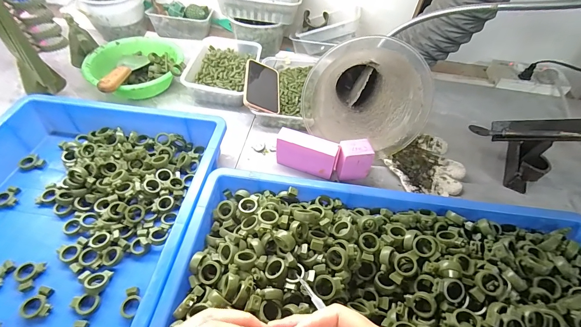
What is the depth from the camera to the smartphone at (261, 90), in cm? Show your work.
Edges: (261, 63), (261, 112)
Actual size across the view ≈ 10.7 cm
Size in pixels = 112 − 63 = 49 px
Focal length ≈ 290 px
Distance from the camera = focal length × actual size / size in pixels = 290 × 10.7 / 49 = 63.3 cm
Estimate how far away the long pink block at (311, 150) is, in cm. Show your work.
Edges: (276, 141), (337, 160)
Actual size across the view ≈ 11.6 cm
Size in pixels = √((337 − 276)² + (160 − 141)²) = 64 px
Distance from the camera = focal length × actual size / size in pixels = 290 × 11.6 / 64 = 52.6 cm
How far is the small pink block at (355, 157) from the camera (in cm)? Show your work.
Edges: (355, 139), (355, 180)
Actual size across the view ≈ 7.3 cm
Size in pixels = 180 − 139 = 41 px
Distance from the camera = focal length × actual size / size in pixels = 290 × 7.3 / 41 = 51.6 cm
